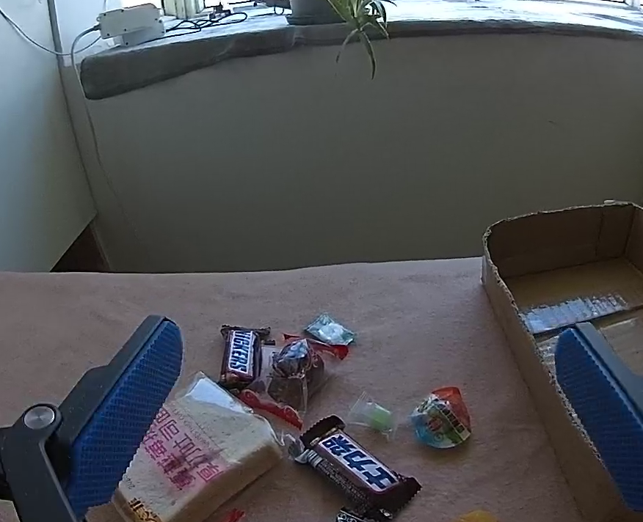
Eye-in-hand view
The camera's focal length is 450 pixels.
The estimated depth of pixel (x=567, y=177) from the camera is 0.784 m.
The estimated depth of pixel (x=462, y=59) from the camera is 0.670 m.
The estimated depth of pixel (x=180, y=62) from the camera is 0.700 m.
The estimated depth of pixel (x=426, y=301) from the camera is 0.391 m.
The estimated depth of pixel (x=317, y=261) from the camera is 0.910 m.
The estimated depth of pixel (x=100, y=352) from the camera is 0.374 m.
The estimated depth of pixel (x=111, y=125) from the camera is 0.767 m.
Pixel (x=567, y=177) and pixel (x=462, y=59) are 0.326 m apart.
